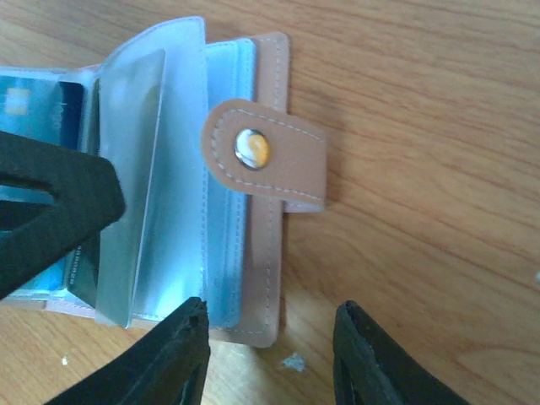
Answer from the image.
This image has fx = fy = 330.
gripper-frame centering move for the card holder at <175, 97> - Left: 3 centimetres; up: 5 centimetres.
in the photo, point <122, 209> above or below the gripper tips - Above.
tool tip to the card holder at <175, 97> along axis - 4 centimetres.
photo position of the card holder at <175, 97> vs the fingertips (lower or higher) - Higher.
